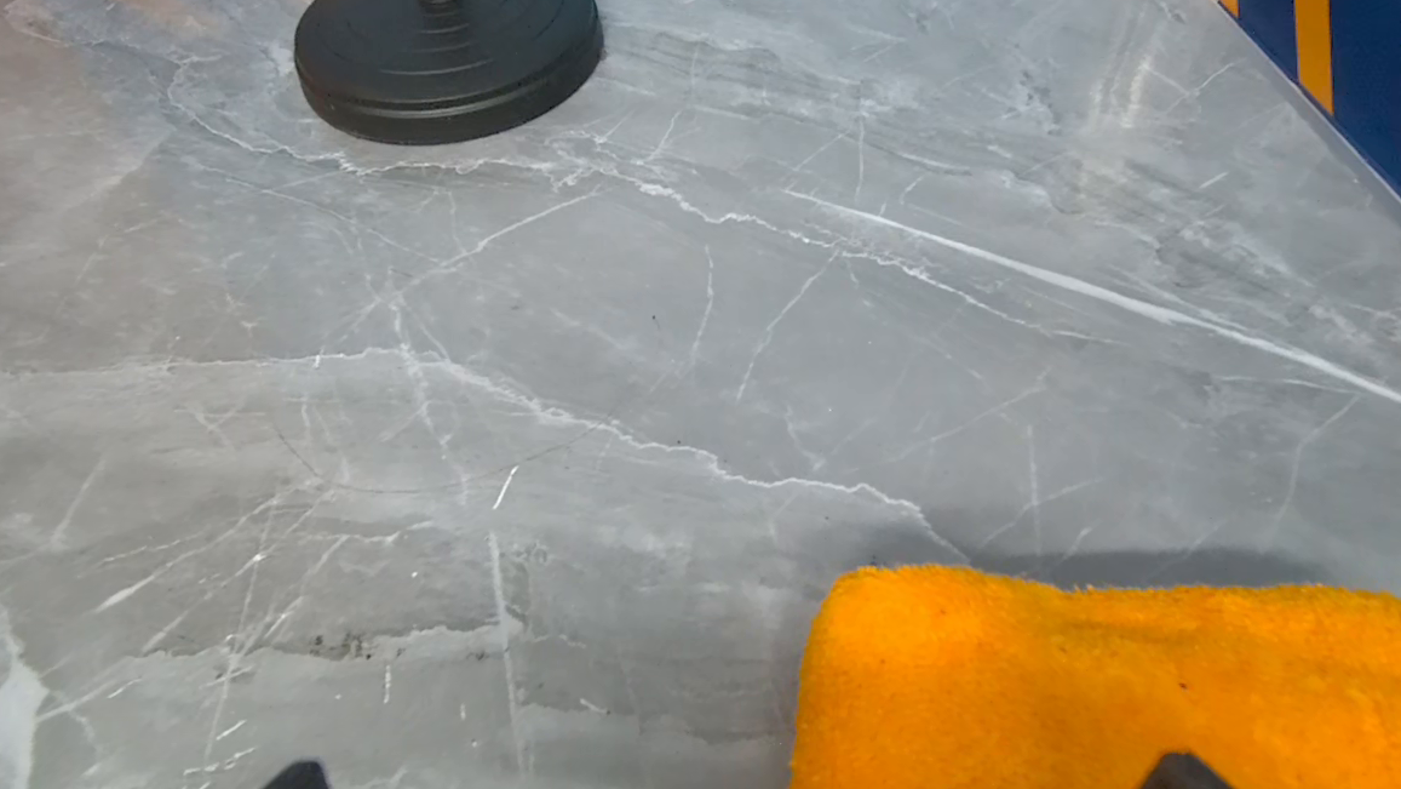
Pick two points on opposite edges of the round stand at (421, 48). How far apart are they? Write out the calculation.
Actual size ≈ 11.0 cm
Opposite edges: (296, 68), (599, 21)
Size in the image = √((599 − 296)² + (68 − 21)²) = 307 px
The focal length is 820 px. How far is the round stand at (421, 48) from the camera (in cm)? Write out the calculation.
Depth = focal length × actual size ÷ size in the image = 820 × 11.0 ÷ 307 = 29.4 cm
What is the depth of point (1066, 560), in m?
0.190
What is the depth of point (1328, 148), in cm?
28.6
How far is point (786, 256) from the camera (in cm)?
25.3
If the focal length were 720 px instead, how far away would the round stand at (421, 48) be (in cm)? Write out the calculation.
Depth = focal length × actual size ÷ size in the image = 720 × 11.0 ÷ 307 = 25.8 cm
